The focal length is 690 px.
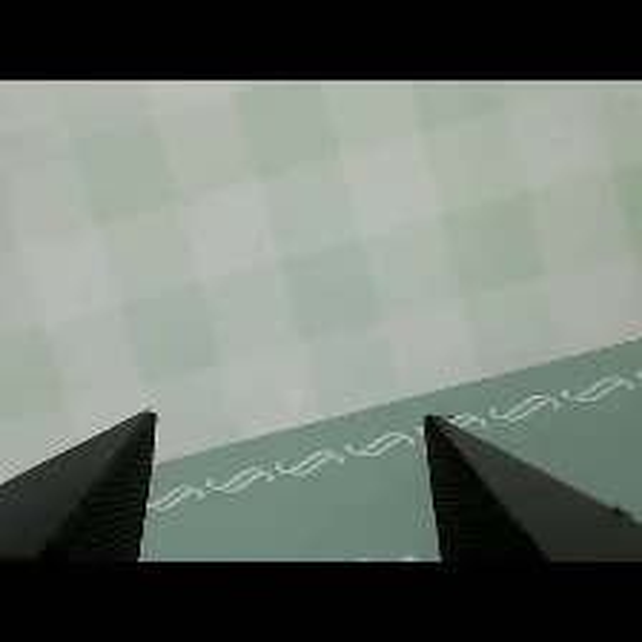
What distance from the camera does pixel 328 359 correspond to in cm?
32.4

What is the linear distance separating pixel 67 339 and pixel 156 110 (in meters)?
0.115

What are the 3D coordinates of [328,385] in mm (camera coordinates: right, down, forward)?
(14, 25, 326)

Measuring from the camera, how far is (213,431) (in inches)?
12.98

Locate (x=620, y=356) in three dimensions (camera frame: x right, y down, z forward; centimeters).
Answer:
(14.9, 1.1, 31.9)

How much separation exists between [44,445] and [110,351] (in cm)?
5.7

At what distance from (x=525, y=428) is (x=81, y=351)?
0.213 metres

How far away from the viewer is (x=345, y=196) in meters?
0.317

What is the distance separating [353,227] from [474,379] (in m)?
0.091

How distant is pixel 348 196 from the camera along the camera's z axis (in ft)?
1.038

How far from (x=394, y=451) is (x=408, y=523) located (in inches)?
1.40

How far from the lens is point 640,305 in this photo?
31.6 centimetres

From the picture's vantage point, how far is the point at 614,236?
12.34 inches

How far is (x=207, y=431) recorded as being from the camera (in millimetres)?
330

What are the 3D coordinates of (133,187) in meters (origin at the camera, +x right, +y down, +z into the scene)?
(-0.077, -0.067, 0.320)

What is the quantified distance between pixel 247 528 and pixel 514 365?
5.86 inches

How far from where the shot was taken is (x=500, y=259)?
12.47 inches

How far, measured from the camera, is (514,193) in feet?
1.028
